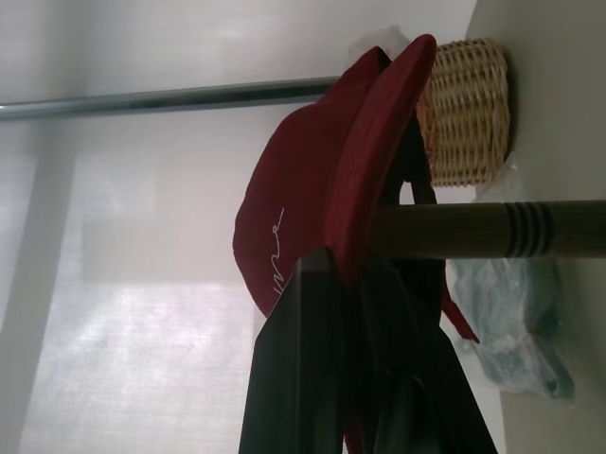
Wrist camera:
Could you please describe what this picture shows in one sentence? A dark red cap with light lettering is at the dark gripper jaws, with a wooden pole, a metal rod, a woven basket and some clear plastic near it.
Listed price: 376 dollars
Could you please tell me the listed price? 376 dollars
How far does the camera sit from the spot at pixel [122, 161] in centimeters? Digits only. 85.3
Tell me if the spot at pixel [345, 252] is nearer to the camera than 10 cm. Reply YES or NO. YES.
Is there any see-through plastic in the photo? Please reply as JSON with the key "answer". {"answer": "yes"}
Depth check: which is nearer the camera, the spot at pixel [561, 367] or the brim located at [380, 162]? brim located at [380, 162]
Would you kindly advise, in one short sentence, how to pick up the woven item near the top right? Please grip it gently by its rim so the weave isn't crushed.
